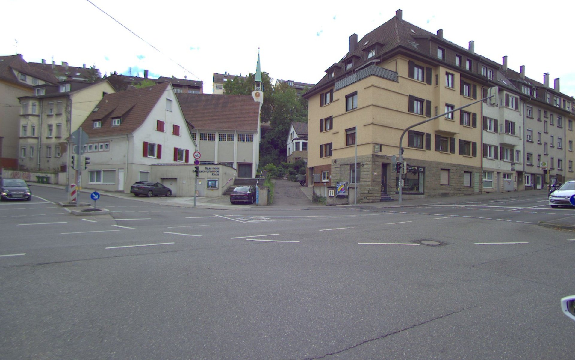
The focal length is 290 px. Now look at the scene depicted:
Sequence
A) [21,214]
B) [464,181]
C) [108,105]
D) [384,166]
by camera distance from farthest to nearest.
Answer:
[108,105], [464,181], [384,166], [21,214]

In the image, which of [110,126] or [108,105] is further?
[108,105]

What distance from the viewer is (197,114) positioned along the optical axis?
50315mm

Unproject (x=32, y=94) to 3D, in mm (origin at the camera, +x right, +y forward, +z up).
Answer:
(-35291, 40490, 11598)

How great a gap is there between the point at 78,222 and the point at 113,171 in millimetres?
24465

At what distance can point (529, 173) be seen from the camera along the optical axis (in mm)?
38841

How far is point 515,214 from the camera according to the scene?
1261 centimetres

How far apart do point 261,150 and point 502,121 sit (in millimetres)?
42887

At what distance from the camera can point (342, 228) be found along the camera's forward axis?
9.46 meters

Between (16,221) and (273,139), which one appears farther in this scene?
(273,139)

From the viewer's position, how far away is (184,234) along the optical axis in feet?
28.3

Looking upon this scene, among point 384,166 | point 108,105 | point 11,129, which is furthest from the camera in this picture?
point 11,129

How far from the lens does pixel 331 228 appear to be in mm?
9594

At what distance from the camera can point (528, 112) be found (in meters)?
38.9

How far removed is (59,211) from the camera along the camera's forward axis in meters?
14.1

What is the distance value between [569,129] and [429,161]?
116 feet

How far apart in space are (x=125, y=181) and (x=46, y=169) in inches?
632

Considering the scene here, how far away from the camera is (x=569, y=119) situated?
45784 mm

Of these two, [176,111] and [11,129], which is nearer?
[176,111]

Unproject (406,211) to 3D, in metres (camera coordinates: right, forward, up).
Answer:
(5.88, 14.87, -1.40)

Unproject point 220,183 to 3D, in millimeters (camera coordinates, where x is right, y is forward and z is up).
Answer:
(-7335, 31323, -100)

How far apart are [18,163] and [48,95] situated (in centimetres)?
999

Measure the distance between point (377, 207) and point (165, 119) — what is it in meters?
28.3
